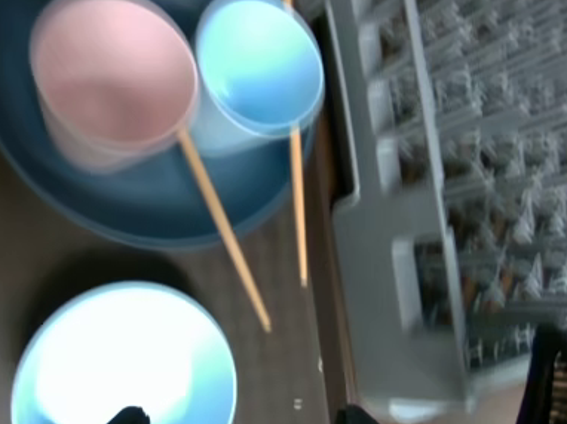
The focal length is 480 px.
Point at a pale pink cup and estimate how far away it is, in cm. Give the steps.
Position in the image: (109, 54)
Endpoints: (40, 94), (193, 57)
Size in pixels = √((193 − 40)² + (94 − 57)²) = 157 px
True size ≈ 7.7 cm
Distance = focal length × true size ÷ size in pixels = 480 × 7.7 ÷ 157 = 23.5 cm
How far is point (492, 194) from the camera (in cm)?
42.8
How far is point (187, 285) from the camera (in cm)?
32.3
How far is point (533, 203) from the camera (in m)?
0.453
